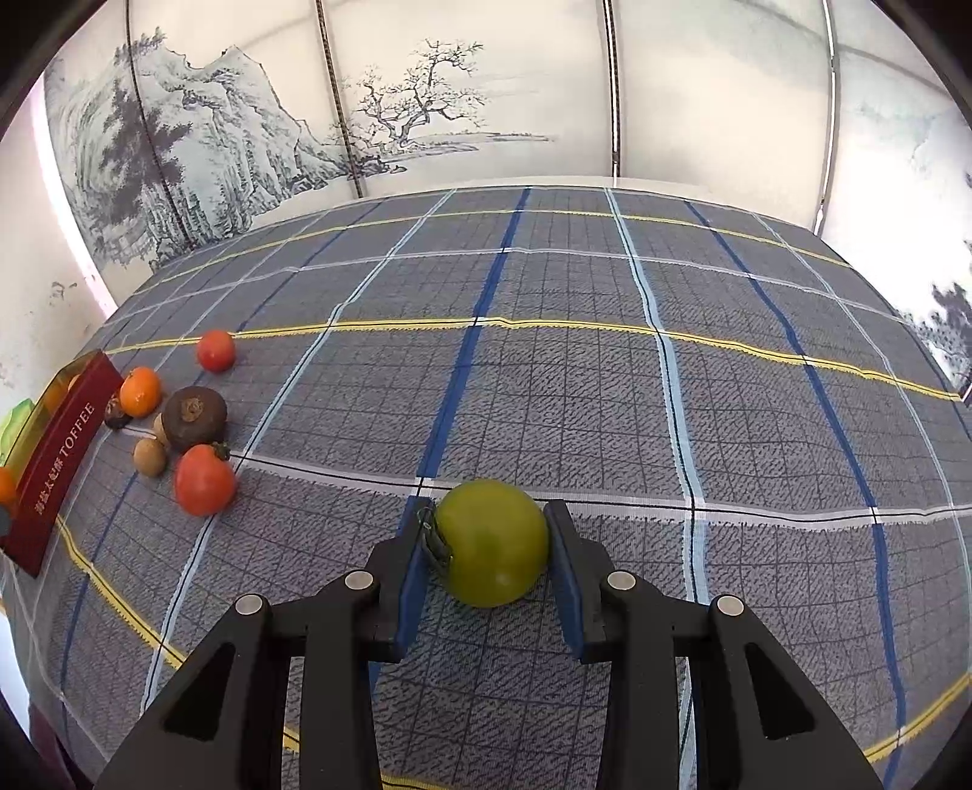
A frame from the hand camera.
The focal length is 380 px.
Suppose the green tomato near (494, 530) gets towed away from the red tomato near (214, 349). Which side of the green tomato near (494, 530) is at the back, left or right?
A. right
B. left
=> B
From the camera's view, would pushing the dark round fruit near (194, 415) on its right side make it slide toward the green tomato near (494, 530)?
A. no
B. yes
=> A
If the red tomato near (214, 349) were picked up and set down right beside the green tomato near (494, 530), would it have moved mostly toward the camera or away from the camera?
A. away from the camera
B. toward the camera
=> B
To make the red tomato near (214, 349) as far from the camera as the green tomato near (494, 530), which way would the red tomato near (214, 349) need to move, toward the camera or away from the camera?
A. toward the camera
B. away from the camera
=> A
